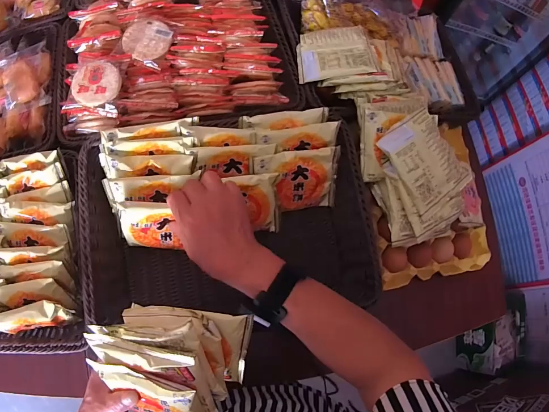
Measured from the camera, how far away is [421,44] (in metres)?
0.641

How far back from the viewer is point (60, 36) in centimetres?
49.1

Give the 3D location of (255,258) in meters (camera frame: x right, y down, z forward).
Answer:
(-0.019, 0.053, 0.356)

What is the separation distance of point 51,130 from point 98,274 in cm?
24.0

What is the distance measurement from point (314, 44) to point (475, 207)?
0.399 metres

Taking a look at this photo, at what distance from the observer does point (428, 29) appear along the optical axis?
648 mm

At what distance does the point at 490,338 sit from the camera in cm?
117.7

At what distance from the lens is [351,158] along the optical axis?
498 millimetres

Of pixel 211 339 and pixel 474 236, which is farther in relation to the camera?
pixel 474 236

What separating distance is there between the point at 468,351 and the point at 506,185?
726mm

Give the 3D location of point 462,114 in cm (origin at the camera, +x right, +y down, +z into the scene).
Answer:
(39.7, -18.4, 62.7)

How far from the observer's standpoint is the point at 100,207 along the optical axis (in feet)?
1.395

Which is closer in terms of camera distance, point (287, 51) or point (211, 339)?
point (211, 339)

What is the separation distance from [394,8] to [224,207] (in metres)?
0.534

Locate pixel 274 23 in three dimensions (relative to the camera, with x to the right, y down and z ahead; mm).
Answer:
(13, -324, 567)

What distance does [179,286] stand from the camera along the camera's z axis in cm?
46.9

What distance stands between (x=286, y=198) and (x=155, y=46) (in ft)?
0.987

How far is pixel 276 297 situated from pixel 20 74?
498 millimetres

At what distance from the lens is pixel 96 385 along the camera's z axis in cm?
29.2

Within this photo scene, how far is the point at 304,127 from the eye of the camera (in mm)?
464
